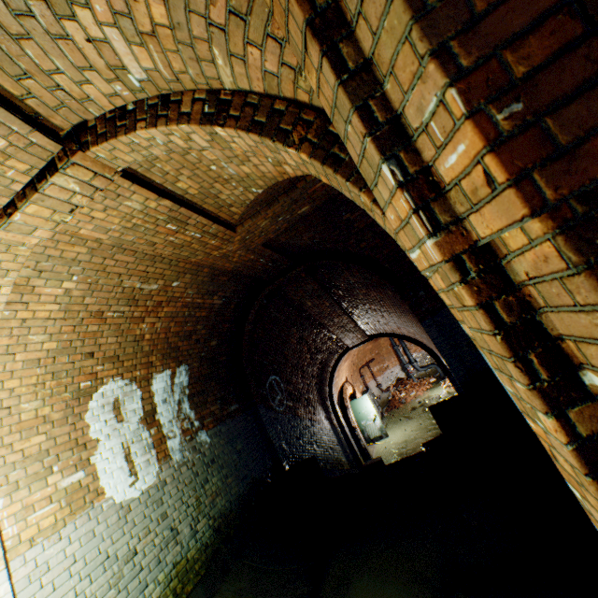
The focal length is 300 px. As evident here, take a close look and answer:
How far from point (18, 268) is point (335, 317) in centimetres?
772

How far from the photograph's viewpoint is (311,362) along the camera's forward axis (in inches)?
409

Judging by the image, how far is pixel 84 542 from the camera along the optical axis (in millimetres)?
3262

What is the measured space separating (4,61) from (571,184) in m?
2.64

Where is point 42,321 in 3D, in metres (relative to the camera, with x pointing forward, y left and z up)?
(3.28, 2.81, -0.25)

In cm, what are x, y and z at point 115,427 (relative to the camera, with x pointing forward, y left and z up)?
(410, 252, -176)

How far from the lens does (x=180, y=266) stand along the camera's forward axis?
4625 millimetres

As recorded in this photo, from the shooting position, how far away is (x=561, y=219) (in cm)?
68

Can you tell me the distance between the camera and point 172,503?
4332 mm

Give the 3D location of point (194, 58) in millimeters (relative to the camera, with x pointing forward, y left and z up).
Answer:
(1604, 559, 1291)

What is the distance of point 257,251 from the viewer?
532cm

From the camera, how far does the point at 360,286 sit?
8102 millimetres

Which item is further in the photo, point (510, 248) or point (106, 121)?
point (106, 121)

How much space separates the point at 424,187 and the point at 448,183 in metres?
0.08

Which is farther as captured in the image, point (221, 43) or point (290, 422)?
point (290, 422)

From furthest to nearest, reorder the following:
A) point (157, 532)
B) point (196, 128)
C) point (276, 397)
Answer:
point (276, 397), point (157, 532), point (196, 128)

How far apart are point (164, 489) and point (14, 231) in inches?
151

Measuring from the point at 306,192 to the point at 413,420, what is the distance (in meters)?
13.6

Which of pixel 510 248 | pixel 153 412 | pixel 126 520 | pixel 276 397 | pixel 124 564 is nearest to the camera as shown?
pixel 510 248

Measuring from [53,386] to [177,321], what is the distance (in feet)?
6.61

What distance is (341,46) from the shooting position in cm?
95

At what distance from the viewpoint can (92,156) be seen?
2.14 metres

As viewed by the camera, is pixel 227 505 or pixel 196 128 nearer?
pixel 196 128
